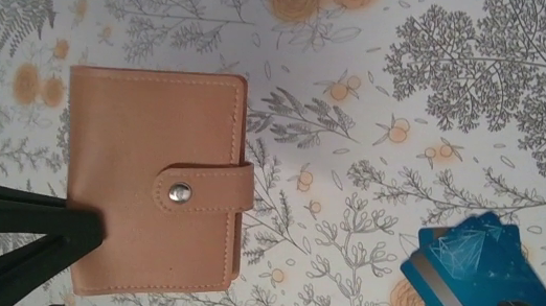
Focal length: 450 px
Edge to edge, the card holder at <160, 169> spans 8.1 centimeters.
